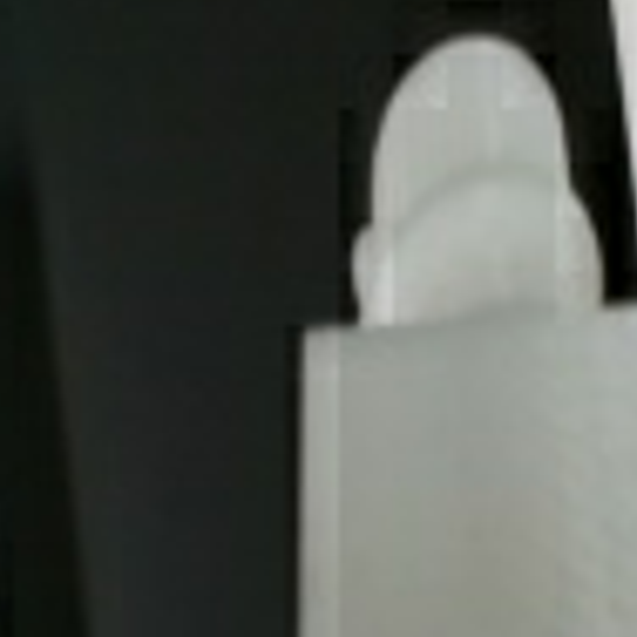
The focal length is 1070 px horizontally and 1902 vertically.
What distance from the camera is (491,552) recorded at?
0.271 feet

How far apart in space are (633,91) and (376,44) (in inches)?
2.30

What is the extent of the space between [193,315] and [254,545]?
34 mm

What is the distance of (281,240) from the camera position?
255 millimetres

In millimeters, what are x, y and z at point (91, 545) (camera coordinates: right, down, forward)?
(-55, 31, 269)

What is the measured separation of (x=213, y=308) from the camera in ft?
0.854

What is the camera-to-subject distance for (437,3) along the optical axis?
242mm

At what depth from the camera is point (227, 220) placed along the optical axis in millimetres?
260

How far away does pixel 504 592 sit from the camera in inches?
3.18

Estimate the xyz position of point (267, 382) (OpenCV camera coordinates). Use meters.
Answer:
(-0.012, 0.009, 0.256)

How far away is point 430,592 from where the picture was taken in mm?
82

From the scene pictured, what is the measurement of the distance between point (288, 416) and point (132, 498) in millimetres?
41

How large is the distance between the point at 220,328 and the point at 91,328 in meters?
0.033

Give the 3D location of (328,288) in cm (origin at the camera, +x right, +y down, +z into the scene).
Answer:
(0.2, -0.4, 25.0)

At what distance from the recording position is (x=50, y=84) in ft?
0.908

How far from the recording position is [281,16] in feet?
0.837
